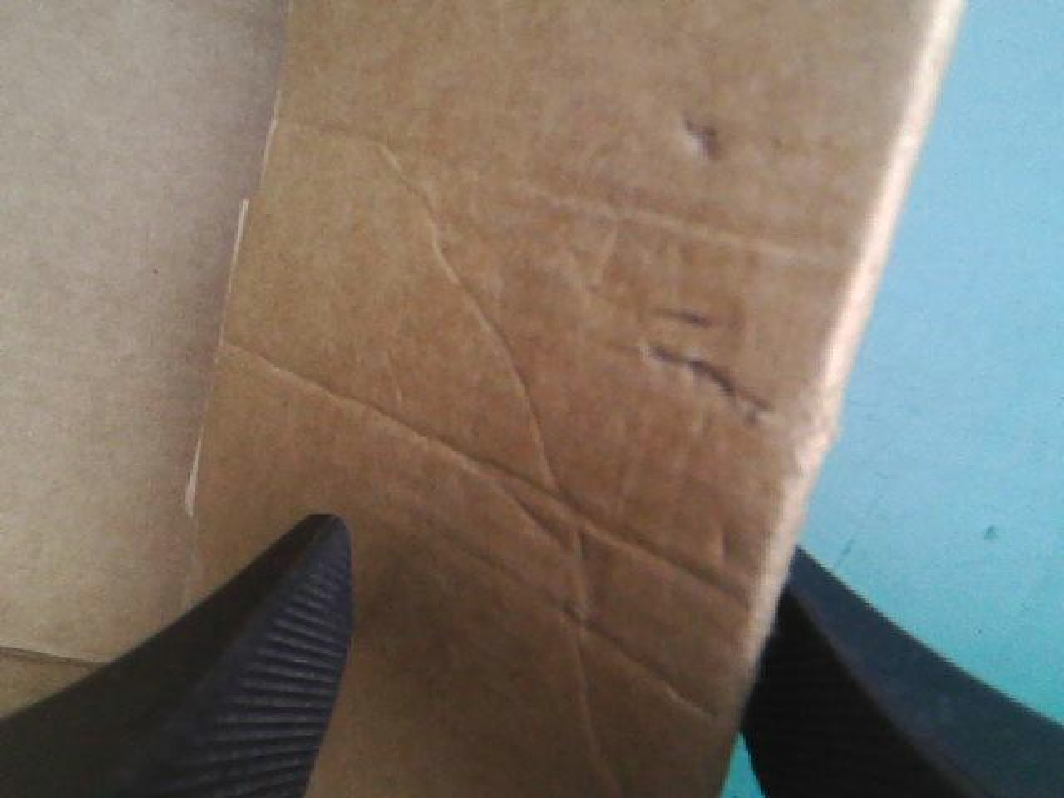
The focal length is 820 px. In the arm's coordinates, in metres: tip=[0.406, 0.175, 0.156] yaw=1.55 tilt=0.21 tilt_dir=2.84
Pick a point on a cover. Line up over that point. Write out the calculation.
Cover: pixel (549, 333)
Going straight down, the gripper lands at: (539, 576)
Error right in the picture ≈ 0.000 m
Error up in the picture ≈ 0.038 m
Picture right, in the arm's axes = (cos(yaw), sin(yaw)) = (cos(1.55), sin(1.55)) = (0.021, 1.000)
Picture up, in the arm's axes = (-sin(yaw), cos(yaw)) = (-1.000, 0.021)
Move = error right × picture right + error up × picture up = 0.000 × (0.021, 1.000) + 0.038 × (-1.000, 0.021) = (-0.038, 0.001) m
Target = tip + move = (0.406, 0.175) + (-0.038, 0.001) = (0.368, 0.176) m
Distance to move = √((-0.038)² + 0.001²) = 0.038 m
Already lined up (within 0.02 m)? 0.038 ≥ 0.02, so no
